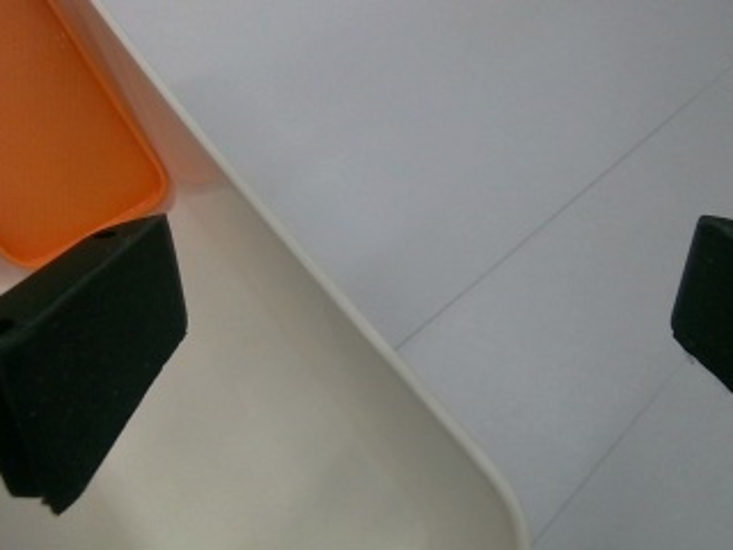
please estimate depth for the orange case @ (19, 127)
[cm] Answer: I'd estimate 21 centimeters.
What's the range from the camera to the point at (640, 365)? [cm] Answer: About 22 centimeters from the camera.
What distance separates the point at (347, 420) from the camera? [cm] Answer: I'd say 20 centimeters.
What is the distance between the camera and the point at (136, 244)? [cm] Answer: I'd say 8 centimeters.
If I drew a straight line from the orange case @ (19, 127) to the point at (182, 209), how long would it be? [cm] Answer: About 7 centimeters, straight-line.
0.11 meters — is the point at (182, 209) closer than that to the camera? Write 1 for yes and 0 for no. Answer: 0
